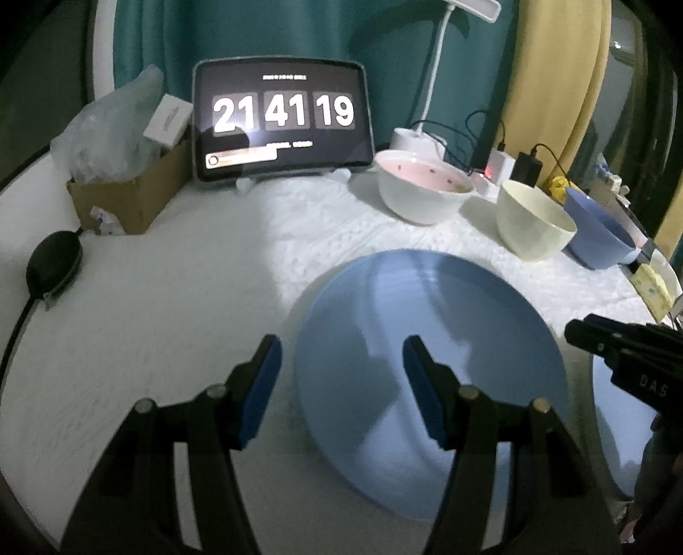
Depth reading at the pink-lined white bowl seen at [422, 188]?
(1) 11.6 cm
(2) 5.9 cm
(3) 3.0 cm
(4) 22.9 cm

4

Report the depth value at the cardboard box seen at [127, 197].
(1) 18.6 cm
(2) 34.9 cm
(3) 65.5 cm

1

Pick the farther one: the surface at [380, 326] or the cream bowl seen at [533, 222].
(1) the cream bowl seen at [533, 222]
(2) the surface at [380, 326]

1

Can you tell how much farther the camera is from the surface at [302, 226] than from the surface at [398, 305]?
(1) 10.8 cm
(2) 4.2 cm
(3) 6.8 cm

3

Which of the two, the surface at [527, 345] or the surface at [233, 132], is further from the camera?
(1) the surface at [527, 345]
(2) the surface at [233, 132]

2

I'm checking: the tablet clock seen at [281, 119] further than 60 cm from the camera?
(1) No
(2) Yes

1

